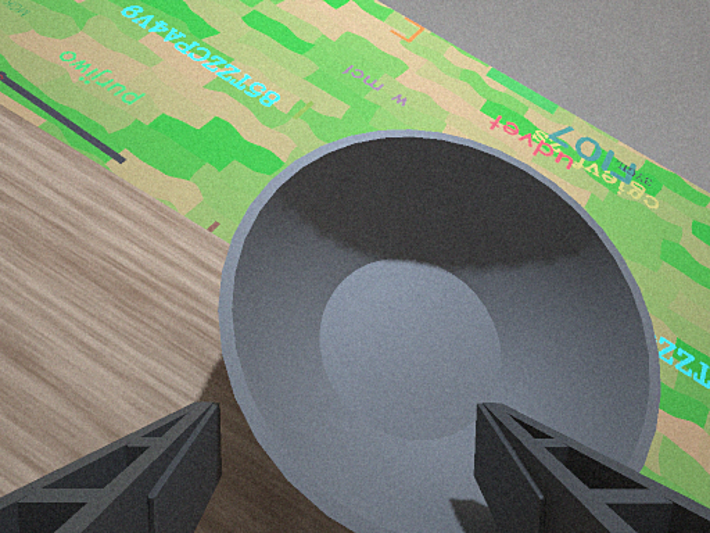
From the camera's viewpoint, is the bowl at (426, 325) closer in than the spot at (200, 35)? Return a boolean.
True
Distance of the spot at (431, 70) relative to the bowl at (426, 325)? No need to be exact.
About 134 millimeters, straight-line.
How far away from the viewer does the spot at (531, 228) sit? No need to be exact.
It's roughly 145 millimeters from the lens.
